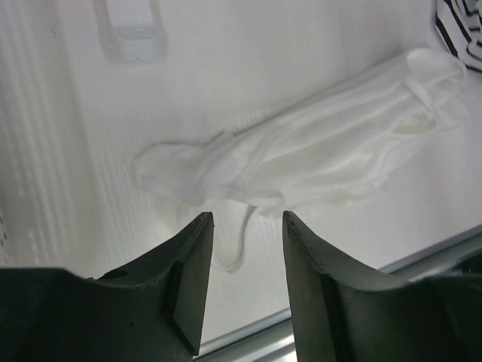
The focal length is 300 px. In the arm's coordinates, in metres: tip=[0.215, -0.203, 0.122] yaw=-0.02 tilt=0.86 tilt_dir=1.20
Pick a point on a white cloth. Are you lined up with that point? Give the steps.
White cloth: pixel (328, 151)
Going straight down, the gripper lands at: (202, 195)
Offset right in the picture ≈ 0.112 m
Offset up in the picture ≈ 0.036 m
Picture right, in the arm's axes = (cos(yaw), sin(yaw)) = (cos(-0.02), sin(-0.02)) = (1.000, -0.020)
Picture up, in the arm's axes = (-sin(yaw), cos(yaw)) = (0.020, 1.000)
Move = offset right × picture right + offset up × picture up = 0.112 × (1.000, -0.020) + 0.036 × (0.020, 1.000) = (0.113, 0.034) m
Goal = tip + move = (0.215, -0.203) + (0.113, 0.034) = (0.328, -0.169) m
Distance to move = √(0.113² + 0.034²) = 0.118 m
Lined up (within 0.02 m)? 0.118 ≥ 0.02, so no
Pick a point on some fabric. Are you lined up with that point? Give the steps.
Fabric: pixel (459, 16)
Going straight down, the gripper lands at: (202, 195)
Offset right in the picture ≈ 0.284 m
Offset up in the picture ≈ 0.182 m
Picture right, in the arm's axes = (cos(yaw), sin(yaw)) = (cos(-0.02), sin(-0.02)) = (1.000, -0.020)
Picture up, in the arm's axes = (-sin(yaw), cos(yaw)) = (0.020, 1.000)
Move = offset right × picture right + offset up × picture up = 0.284 × (1.000, -0.020) + 0.182 × (0.020, 1.000) = (0.288, 0.176) m
Goal = tip + move = (0.215, -0.203) + (0.288, 0.176) = (0.503, -0.027) m
Distance to move = √(0.288² + 0.176²) = 0.338 m
Lined up (within 0.02 m)? 0.338 ≥ 0.02, so no
